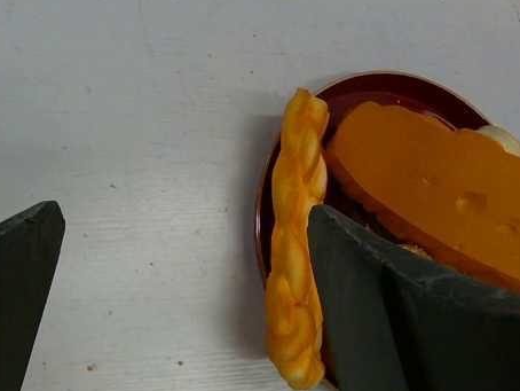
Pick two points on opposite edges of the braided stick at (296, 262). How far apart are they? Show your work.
Physical span ≈ 21.7 cm
Edge pixels: (294, 389), (299, 88)
Apparent span = √((299 - 294)² + (389 - 88)²) = 301 px
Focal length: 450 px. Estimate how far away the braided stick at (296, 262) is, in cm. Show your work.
Depth = focal length × physical span / apparent span = 450 × 21.7 / 301 = 32.4 cm
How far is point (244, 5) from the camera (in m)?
0.426
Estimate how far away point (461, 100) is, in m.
0.437
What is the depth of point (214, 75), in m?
0.400
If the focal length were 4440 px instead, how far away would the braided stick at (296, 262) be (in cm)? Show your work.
Depth = focal length × physical span / apparent span = 4440 × 21.7 / 301 = 320.1 cm
